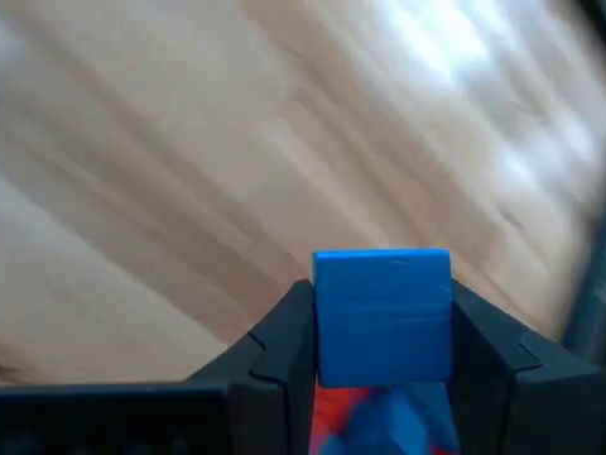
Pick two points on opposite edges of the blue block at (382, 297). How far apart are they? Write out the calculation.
Physical span ~ 2.9 cm
Endpoints: (381, 250), (386, 383)
Span in pixels = sqrt((386 - 381)**2 + (383 - 250)**2) = 133 px
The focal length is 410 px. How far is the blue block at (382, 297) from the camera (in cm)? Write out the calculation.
Depth = focal length * physical span / span in pixels = 410 * 2.9 / 133 = 8.9 cm
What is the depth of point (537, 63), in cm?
33.4
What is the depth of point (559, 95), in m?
0.34
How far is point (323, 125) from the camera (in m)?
0.23
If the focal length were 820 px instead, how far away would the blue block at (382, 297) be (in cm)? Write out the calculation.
Depth = focal length * physical span / span in pixels = 820 * 2.9 / 133 = 17.9 cm
